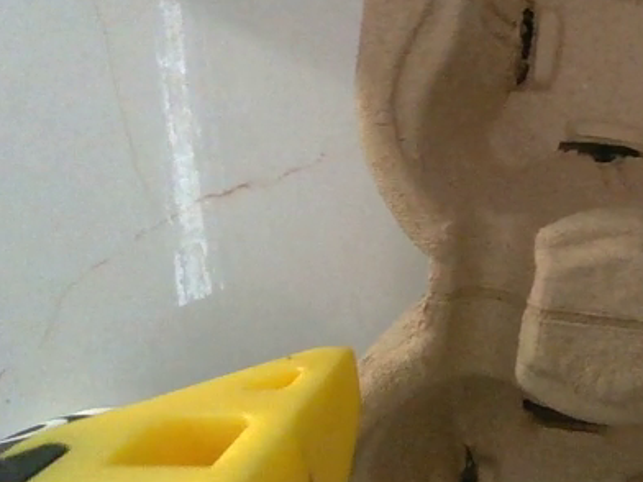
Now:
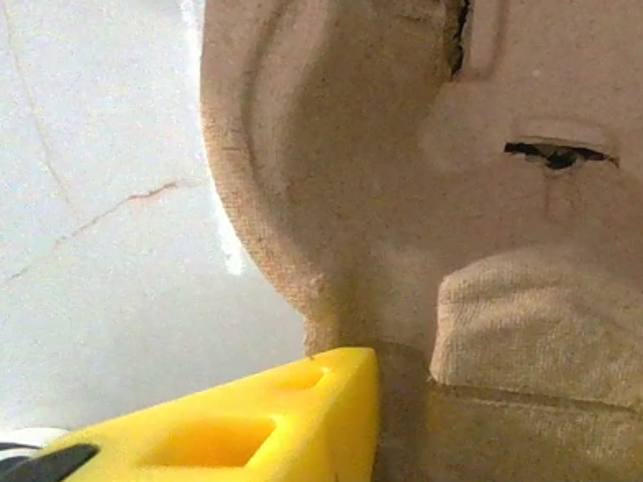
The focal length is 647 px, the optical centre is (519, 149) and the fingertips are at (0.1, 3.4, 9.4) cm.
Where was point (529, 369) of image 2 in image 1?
[608, 297]
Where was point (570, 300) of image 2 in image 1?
[638, 245]
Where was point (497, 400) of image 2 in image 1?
[583, 323]
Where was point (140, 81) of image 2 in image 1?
[222, 93]
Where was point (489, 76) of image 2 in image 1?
[548, 87]
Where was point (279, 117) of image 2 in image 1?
[417, 102]
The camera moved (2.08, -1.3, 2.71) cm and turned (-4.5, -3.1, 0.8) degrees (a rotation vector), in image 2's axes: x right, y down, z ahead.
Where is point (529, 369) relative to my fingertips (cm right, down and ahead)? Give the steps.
In image 1: (608, 297)
Lens distortion: small
Without the rotation = (608, 297) rotated by (4.5, 3.1, -0.8) degrees = (644, 244)
Shift in y = 244 − 369 = -125 px
Pixels from centre = 244 − 149 = 95 px
Depth = (focal length × move down − pixels from centre × move ahead) ÷ shift = (647 × (-1.3) − 95 × 2.71) ÷ (-125) = (-841.1 − 257.45) ÷ (-125) = -1098.55 ÷ (-125) = 8.8 cm
Right of the camera = (x − centre x) × depth ÷ focal length = (529 − 519) × 8.8 ÷ 647 = 0.1 cm
Down from the camera = (y − centre y) × depth ÷ focal length = (369 − 149) × 8.8 ÷ 647 = 3.0 cm
From the fingertips = (right, down, depth) − fingertips = (0.1, 3.0, 8.8) − (0.1, 3.4, 9.4) = (0.0, -0.4, -0.6) cm
Would the fingertips close on that exact spot? yes
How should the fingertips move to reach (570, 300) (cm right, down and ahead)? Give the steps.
In image 1: (638, 245)
Lens distortion: small
Without the rotation = (638, 245) rotated by (4.5, 3.1, -0.8) degrees = (674, 192)
Shift in y = 192 − 300 = -108 px
Pixels from centre = 192 − 149 = 43 px
Depth = (focal length × move down − pixels from centre × move ahead) ÷ shift = (647 × (-1.3) − 43 × 2.71) ÷ (-108) = (-841.1 − 116.53) ÷ (-108) = -957.63 ÷ (-108) = 8.9 cm
Right of the camera = (x − centre x) × depth ÷ focal length = (570 − 519) × 8.9 ÷ 647 = 0.7 cm
Down from the camera = (y − centre y) × depth ÷ focal length = (300 − 149) × 8.9 ÷ 647 = 2.1 cm
From the fingertips = (right, down, depth) − fingertips = (0.7, 2.1, 8.9) − (0.1, 3.4, 9.4) = (0.6, -1.3, -0.5) cm
Would the fingertips close on that exact spot? maybe
